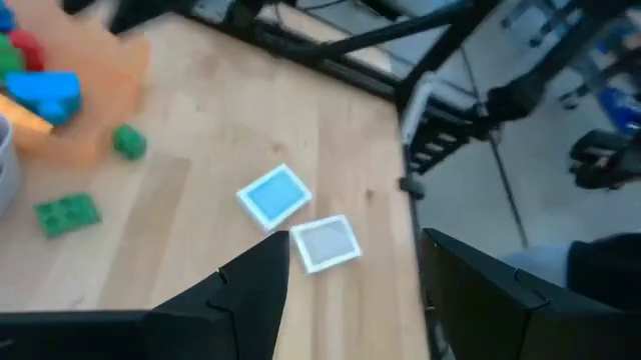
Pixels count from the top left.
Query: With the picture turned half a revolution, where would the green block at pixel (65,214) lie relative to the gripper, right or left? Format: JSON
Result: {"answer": "right"}
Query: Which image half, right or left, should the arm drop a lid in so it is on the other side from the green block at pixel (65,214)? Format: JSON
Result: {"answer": "right"}
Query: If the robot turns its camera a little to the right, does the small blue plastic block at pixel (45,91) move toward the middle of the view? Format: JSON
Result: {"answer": "no"}
